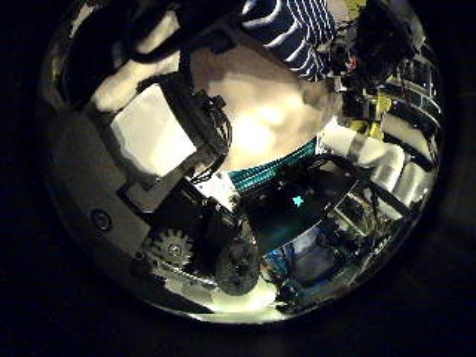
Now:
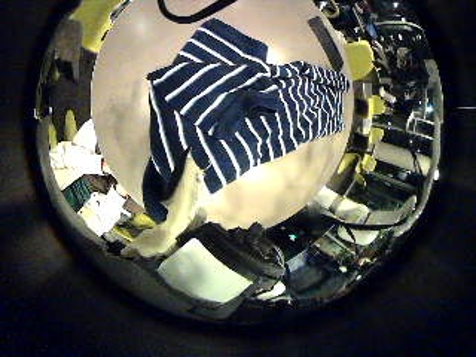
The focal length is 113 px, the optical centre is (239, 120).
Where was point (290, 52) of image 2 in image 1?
out of view
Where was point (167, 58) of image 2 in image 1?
out of view
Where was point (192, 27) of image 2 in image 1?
out of view
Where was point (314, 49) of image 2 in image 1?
out of view
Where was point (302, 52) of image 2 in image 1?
out of view
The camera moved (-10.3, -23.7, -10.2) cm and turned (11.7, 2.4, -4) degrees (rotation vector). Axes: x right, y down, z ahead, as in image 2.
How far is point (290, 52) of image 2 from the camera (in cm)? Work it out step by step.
In image 1: out of view, so can't triangulate
Estimated depth ≈ 23.4 cm
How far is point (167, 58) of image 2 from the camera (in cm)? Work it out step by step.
In image 1: out of view, so can't triangulate
Estimated depth ≈ 15.4 cm
